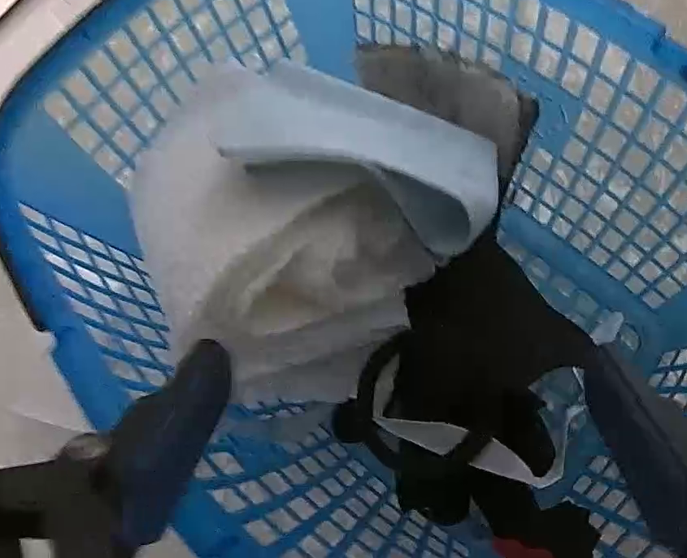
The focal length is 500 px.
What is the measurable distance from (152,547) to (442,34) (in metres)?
0.270

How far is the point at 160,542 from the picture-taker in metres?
0.212

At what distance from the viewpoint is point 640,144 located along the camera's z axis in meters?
0.132

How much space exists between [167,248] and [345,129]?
0.059m

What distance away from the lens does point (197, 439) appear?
0.315ft

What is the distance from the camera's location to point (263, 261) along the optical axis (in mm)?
115

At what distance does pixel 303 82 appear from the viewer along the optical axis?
0.149 meters

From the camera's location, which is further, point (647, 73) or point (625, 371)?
point (647, 73)

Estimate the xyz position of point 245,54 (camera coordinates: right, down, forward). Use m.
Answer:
(-0.045, -0.096, 0.197)

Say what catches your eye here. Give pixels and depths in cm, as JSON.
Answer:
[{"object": "white towel", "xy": [275, 265], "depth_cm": 11.6}, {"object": "black garment", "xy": [478, 362], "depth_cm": 15.2}, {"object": "light blue cloth", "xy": [364, 151], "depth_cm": 11.2}, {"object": "blue plastic laundry basket", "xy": [665, 183], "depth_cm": 14.1}, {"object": "grey cloth", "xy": [445, 86], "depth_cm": 17.3}]

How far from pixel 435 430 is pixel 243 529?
0.072 m

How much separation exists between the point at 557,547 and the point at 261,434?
0.098m

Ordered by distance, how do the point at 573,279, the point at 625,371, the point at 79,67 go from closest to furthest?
1. the point at 625,371
2. the point at 79,67
3. the point at 573,279

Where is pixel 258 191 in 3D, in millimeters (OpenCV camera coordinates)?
(-21, -21, 121)

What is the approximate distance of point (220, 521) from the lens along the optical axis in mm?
95

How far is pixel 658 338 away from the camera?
0.188m

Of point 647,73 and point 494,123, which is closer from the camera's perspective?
point 647,73

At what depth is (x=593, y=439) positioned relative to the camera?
183 millimetres
